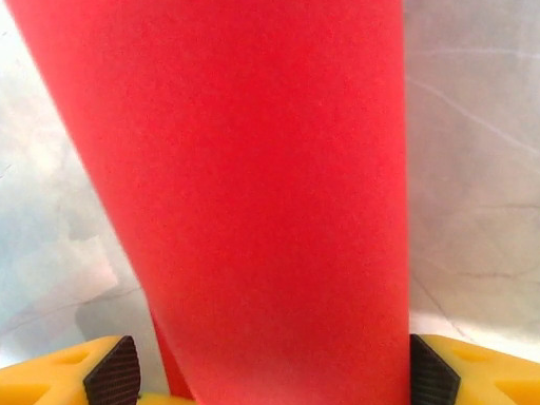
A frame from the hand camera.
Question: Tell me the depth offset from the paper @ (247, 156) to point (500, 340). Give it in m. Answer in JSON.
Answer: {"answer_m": 0.040}

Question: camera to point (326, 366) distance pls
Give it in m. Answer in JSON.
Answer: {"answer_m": 0.079}

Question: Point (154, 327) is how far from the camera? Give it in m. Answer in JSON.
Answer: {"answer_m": 0.143}

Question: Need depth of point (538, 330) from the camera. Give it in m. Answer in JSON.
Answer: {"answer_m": 0.096}

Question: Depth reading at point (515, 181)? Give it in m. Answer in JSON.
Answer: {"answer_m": 0.086}

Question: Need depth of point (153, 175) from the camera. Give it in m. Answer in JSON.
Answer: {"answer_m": 0.062}

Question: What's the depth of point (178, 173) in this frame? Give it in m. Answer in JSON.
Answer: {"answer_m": 0.061}

